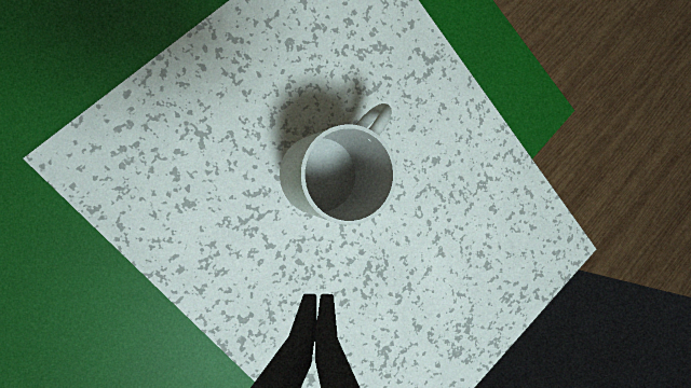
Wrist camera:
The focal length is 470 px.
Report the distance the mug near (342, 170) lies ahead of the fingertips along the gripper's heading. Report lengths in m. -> Approximately 0.291 metres
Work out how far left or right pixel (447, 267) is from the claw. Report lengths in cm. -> 10.6 centimetres right
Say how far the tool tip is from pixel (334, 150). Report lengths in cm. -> Approximately 29.8 centimetres
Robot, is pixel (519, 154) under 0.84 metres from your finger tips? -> Yes
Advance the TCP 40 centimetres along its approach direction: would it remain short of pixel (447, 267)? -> No
